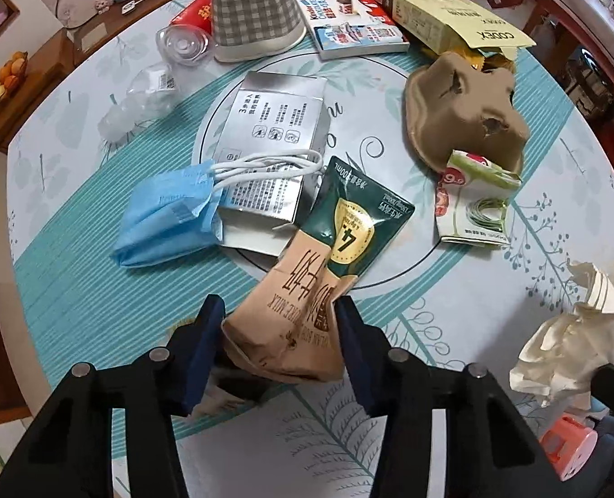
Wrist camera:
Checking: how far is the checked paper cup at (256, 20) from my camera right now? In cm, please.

16.8 centimeters

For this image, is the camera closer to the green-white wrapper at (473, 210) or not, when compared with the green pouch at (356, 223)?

no

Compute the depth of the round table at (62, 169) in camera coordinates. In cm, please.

20.0 centimeters

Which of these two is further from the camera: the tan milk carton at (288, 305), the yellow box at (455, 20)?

the yellow box

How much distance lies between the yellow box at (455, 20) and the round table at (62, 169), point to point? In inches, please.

15.8 inches

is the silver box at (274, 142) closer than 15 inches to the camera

yes

